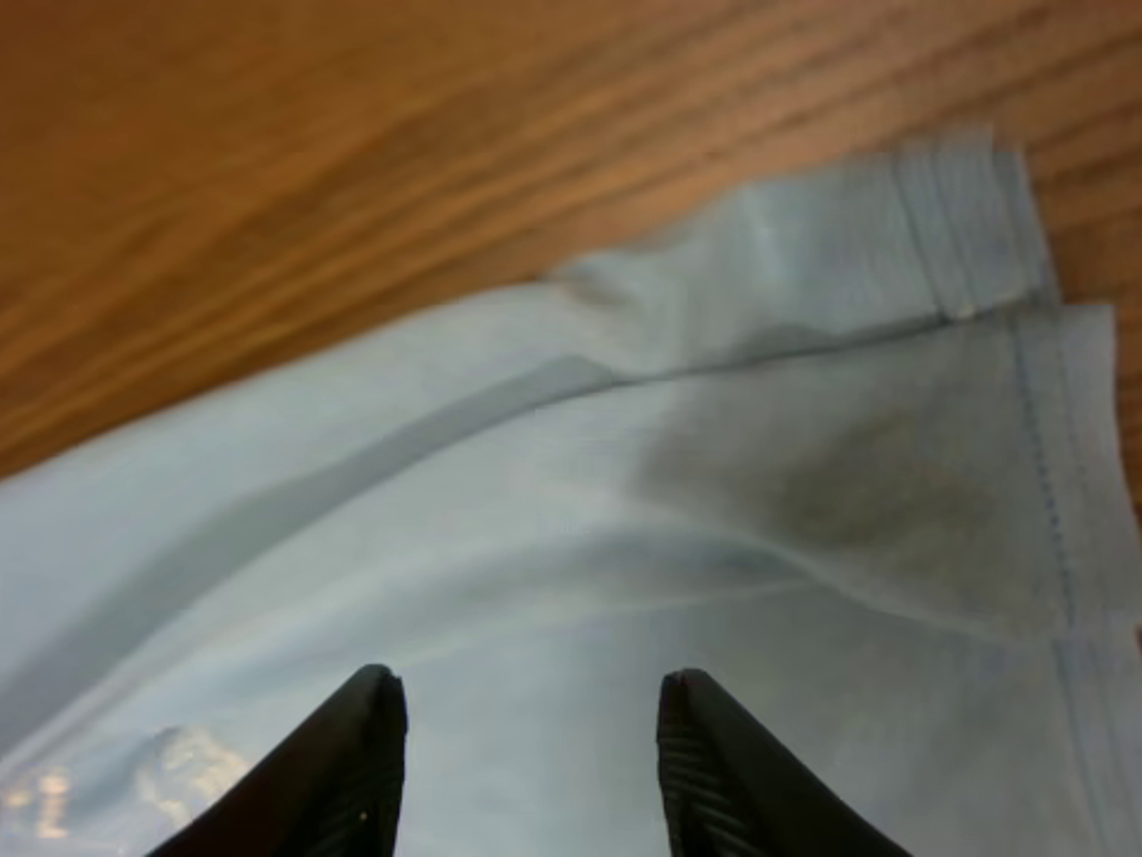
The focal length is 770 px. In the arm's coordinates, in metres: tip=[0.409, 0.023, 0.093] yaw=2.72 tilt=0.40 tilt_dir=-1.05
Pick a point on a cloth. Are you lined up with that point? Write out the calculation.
Cloth: at (729, 455)
Going straight down, the gripper lands at: (662, 498)
Offset right in the picture ≈ 0.014 m
Offset up in the picture ≈ 0.012 m
Picture right, in the arm's axes = (cos(yaw), sin(yaw)) = (cos(2.72), sin(2.72)) = (-0.912, 0.409)
Picture up, in the arm's axes = (-sin(yaw), cos(yaw)) = (-0.409, -0.912)
Move = offset right · picture right + offset up · picture up = 0.014 · (-0.912, 0.409) + 0.012 · (-0.409, -0.912) = (-0.018, -0.005) m
New position = tip + move = (0.409, 0.023) + (-0.018, -0.005) = (0.391, 0.018) m
Distance to move = √((-0.018)² + (-0.005)²) = 0.019 m
Lined up (within 0.02 m)? 0.019 < 0.02, so yes
